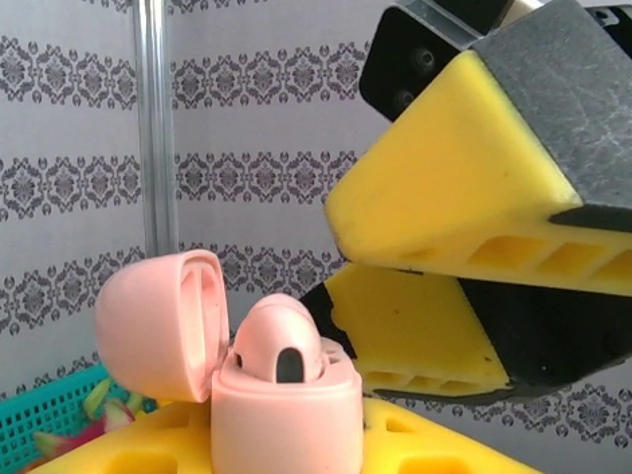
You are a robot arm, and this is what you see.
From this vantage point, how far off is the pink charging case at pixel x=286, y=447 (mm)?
61
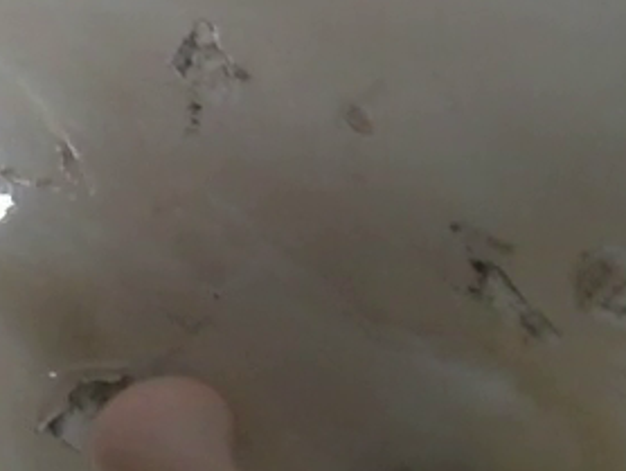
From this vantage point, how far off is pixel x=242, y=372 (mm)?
98
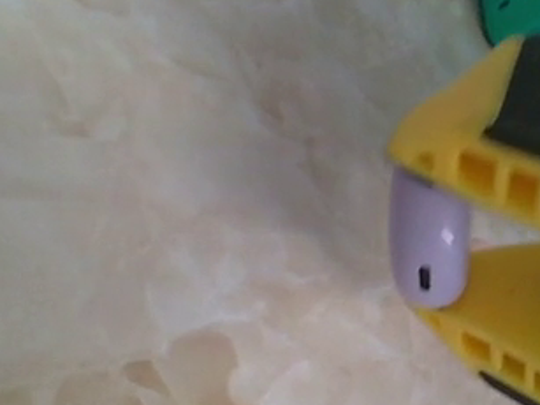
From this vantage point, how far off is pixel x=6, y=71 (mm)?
190
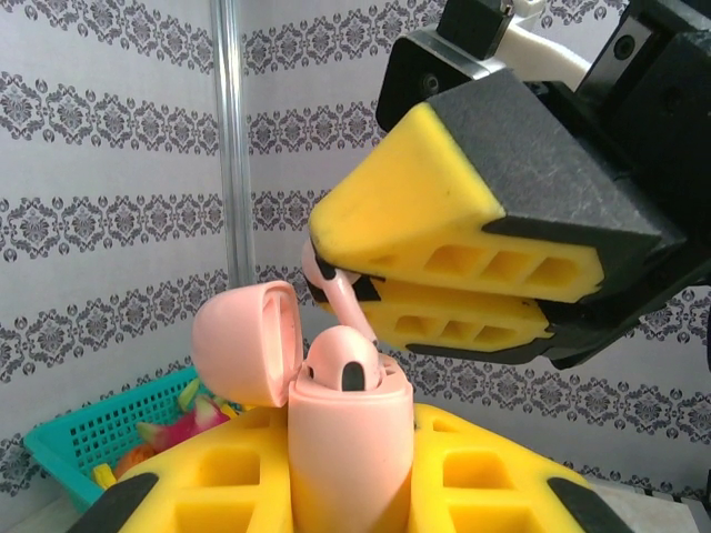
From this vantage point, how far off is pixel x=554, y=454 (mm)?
640
